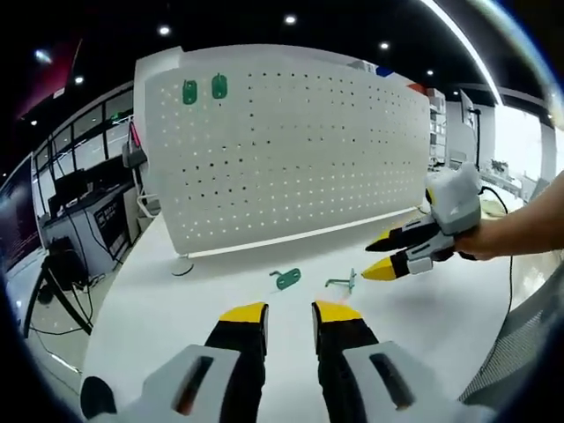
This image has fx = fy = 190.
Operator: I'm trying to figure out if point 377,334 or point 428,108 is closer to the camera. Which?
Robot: point 377,334
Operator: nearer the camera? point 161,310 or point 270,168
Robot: point 161,310
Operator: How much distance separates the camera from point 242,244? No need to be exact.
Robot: about 15 in
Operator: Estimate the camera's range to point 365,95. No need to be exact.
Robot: about 12 in
